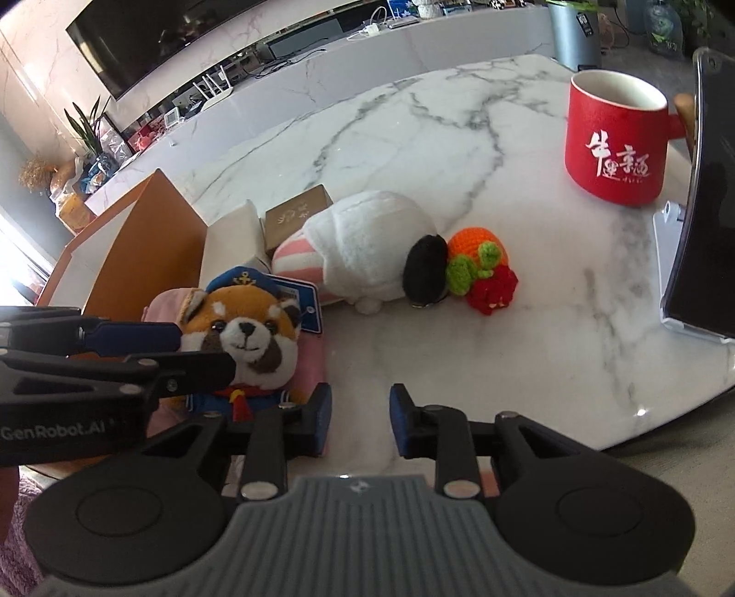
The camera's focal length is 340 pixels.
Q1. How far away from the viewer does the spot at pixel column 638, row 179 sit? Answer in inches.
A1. Roughly 7.0 in.

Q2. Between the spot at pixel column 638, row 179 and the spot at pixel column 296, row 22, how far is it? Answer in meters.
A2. Roughly 1.894 m.

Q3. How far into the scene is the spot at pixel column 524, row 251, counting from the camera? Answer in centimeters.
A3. Roughly 22.6 cm.

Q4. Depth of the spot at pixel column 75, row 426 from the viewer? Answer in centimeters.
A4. Roughly 6.0 cm.

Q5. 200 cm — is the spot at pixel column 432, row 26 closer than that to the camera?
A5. Yep.

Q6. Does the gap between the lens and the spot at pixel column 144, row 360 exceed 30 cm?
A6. Nope.

